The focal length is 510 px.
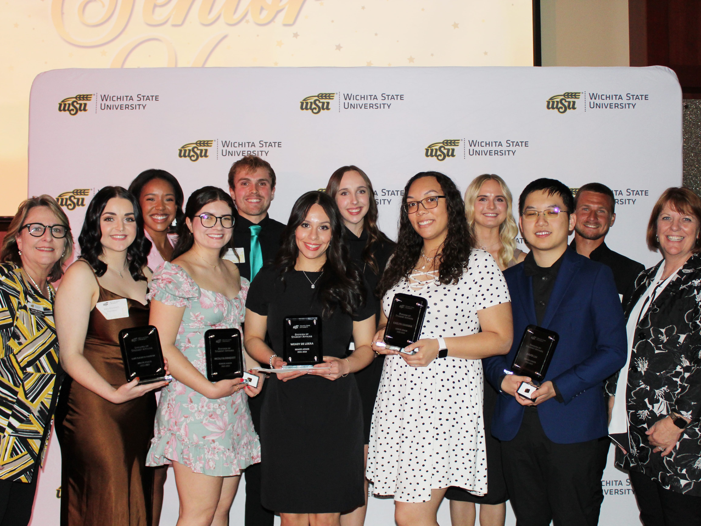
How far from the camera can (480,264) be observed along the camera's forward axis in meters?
2.38

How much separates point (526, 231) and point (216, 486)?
6.34 ft

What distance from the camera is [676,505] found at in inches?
94.6

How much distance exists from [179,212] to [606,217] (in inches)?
120

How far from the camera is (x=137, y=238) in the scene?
2799mm

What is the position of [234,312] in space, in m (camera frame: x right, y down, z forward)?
(-0.58, 0.25, 2.58)

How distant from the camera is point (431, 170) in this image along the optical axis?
332 centimetres

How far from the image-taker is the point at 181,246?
268cm

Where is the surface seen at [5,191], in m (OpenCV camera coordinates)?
(-3.24, -0.67, 4.85)

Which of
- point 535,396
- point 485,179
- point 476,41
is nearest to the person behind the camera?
point 535,396

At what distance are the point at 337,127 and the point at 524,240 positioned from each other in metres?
1.58

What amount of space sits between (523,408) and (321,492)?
1.00m

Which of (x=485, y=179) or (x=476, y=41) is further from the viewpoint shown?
(x=476, y=41)

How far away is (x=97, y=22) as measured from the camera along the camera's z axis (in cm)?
473

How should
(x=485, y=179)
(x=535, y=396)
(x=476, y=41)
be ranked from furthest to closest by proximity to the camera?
(x=476, y=41) > (x=485, y=179) > (x=535, y=396)

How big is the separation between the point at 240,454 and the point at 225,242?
105 centimetres

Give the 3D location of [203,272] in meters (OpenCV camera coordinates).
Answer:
(-0.74, 0.05, 2.58)

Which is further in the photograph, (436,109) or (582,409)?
(436,109)

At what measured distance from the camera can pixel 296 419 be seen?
93.1 inches

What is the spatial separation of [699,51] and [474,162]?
270 centimetres

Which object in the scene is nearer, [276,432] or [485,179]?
[276,432]

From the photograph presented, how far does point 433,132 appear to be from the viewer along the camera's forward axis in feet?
12.4

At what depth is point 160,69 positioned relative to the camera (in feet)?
12.6
